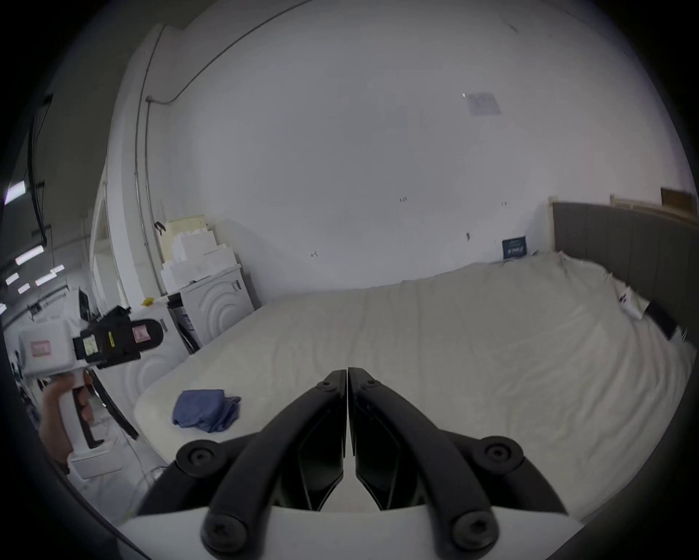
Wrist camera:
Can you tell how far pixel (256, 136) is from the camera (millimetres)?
around 1212 mm
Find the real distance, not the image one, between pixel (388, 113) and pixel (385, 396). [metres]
around 1.393 m
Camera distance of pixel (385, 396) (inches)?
around 2.9 in
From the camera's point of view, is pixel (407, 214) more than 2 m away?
no
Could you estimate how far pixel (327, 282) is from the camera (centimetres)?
around 141.5 cm
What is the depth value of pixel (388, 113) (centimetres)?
around 96.9 cm
